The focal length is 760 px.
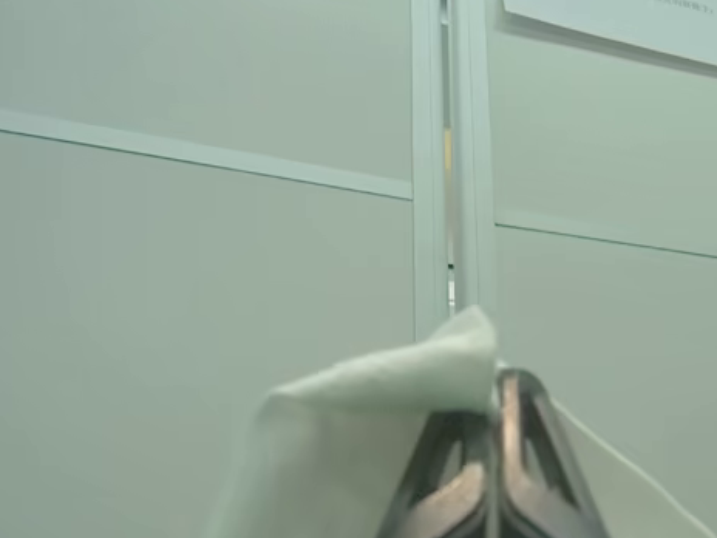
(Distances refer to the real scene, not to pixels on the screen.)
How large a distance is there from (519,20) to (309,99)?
0.230 m

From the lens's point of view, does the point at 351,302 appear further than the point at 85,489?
Yes

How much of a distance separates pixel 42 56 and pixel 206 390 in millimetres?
264

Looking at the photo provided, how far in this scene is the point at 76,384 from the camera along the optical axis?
49.3 centimetres

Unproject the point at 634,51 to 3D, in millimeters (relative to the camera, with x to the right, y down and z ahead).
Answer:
(269, -212, 732)

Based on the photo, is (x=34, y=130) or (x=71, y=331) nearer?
(x=71, y=331)

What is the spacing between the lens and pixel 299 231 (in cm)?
57.3

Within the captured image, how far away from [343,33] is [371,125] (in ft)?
0.284

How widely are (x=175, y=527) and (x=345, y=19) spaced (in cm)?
43.0

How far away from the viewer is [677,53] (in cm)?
74.4

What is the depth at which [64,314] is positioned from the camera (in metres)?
0.508

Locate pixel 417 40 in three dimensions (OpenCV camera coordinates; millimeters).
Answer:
(54, -197, 682)

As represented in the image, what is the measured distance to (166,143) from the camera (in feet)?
1.880

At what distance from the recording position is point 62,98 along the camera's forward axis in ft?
1.863

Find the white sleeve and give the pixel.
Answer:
[345, 441]

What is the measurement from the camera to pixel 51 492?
0.468 meters

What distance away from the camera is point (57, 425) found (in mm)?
482

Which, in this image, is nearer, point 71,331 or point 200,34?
point 71,331
